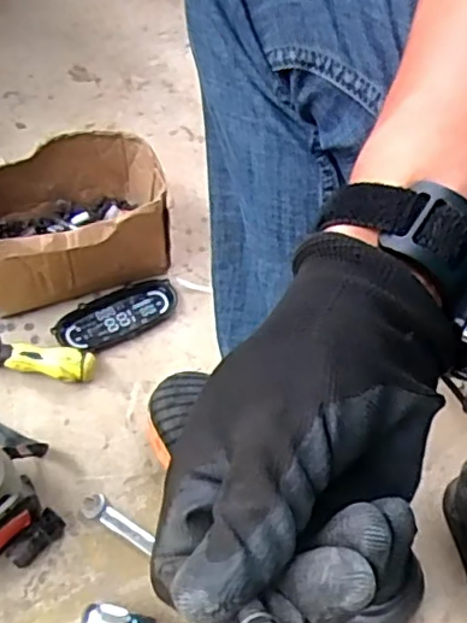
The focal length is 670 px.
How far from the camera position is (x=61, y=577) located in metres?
0.53

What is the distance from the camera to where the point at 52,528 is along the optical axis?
0.54 metres

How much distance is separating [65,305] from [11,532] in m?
0.24

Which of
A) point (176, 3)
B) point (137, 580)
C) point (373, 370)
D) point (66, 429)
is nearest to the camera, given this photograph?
point (373, 370)

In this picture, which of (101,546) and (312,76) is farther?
(101,546)

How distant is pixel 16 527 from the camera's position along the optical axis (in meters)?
0.53

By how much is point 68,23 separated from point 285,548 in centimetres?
98.4

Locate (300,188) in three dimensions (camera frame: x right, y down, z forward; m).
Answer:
(0.037, -0.069, 0.384)

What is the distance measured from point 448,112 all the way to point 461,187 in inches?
1.17

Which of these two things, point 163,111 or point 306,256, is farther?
point 163,111

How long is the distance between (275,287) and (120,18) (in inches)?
31.63

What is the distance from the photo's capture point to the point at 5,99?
2.943 ft

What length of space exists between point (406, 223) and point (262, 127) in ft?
0.54

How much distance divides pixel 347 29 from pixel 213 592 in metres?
0.27

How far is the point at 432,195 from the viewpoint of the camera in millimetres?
245

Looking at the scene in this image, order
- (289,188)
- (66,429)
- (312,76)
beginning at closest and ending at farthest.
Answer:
(312,76) < (289,188) < (66,429)

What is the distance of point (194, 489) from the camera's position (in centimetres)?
21.9

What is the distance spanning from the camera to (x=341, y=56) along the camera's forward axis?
0.34 meters

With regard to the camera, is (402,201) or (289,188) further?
(289,188)

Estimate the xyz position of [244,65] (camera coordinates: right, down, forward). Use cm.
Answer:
(0.6, -13.2, 37.2)

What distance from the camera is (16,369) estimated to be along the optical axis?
2.070 feet

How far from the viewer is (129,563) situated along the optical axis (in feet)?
1.76

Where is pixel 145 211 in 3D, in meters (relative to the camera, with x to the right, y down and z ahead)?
(-0.086, -0.097, 0.656)
